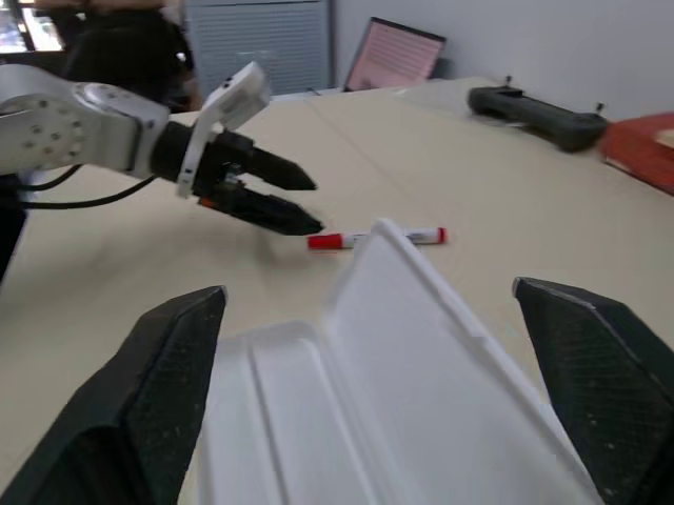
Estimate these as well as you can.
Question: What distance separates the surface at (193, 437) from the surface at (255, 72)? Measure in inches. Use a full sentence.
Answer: The estimated distance from the surface at (255, 72) to the surface at (193, 437) is 10.4 inches.

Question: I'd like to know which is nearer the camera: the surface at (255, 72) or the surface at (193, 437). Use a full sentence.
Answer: Between the surface at (255, 72) and the surface at (193, 437), the one that comes first in depth is the surface at (193, 437).

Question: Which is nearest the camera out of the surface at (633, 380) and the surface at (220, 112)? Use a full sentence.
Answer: In this photo, of the surface at (633, 380) and the surface at (220, 112), the one closer to the camera is the surface at (633, 380).

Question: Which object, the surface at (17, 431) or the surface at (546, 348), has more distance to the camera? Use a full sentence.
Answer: Comparing how far the surface at (17, 431) and the surface at (546, 348) are from the camera, the farther is the surface at (17, 431).

